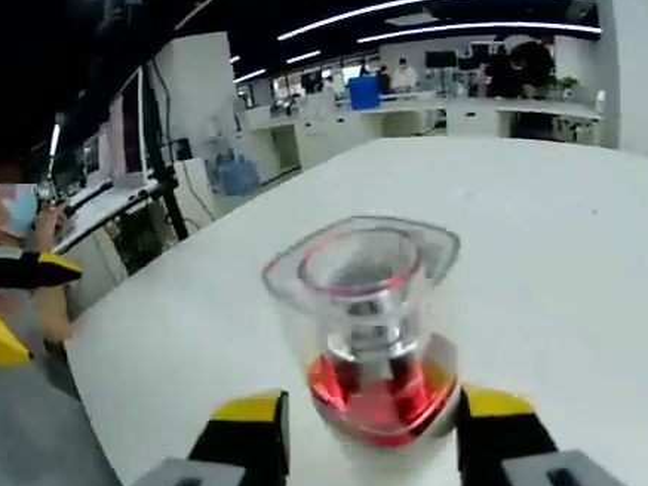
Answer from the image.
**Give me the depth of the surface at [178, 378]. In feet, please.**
~0.9 feet

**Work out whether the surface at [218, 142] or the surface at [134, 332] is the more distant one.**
the surface at [218, 142]

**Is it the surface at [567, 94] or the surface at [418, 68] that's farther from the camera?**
the surface at [418, 68]

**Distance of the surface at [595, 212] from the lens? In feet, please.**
~1.1 feet

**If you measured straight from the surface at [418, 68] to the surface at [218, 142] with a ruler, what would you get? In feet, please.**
~12.3 feet

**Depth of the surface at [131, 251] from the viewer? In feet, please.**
~5.8 feet

